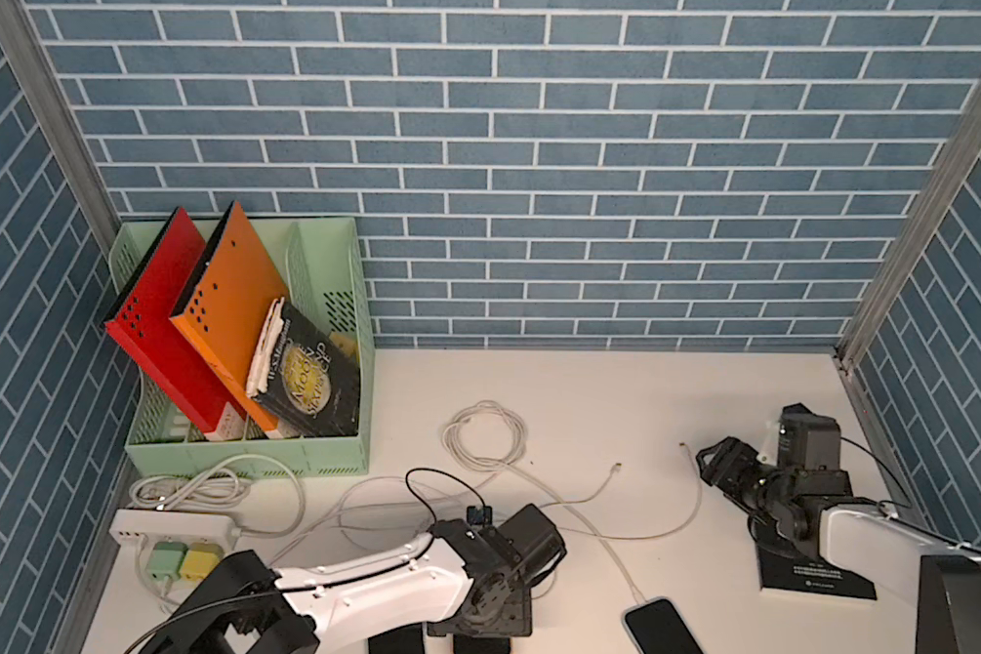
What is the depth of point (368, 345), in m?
1.215
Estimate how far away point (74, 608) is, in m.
0.987
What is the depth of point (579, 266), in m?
1.136
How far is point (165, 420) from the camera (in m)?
1.123
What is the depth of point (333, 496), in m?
1.041
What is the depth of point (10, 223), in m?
0.859
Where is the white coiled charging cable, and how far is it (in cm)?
(481, 435), 111.8 cm
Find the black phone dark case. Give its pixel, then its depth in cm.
(662, 637), 90.7 cm
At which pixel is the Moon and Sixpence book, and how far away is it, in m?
(305, 383), 0.996 m
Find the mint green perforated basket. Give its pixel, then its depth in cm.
(316, 265), 107.4 cm
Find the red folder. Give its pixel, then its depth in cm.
(143, 318), 87.6 cm
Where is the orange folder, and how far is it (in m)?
(228, 304), 0.949 m
